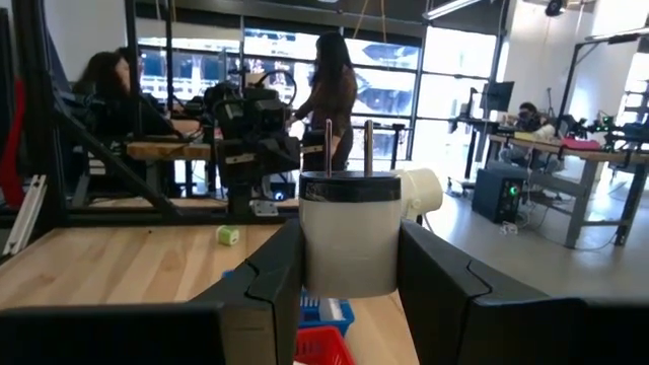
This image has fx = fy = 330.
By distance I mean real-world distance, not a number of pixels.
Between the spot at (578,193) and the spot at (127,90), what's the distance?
3.40 meters

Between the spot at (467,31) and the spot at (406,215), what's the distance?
4.66 meters

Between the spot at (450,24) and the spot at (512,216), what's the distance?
2.68 meters

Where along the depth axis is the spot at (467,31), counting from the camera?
4.39 meters

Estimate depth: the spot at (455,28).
4.36 meters

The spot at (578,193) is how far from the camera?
2.76 meters

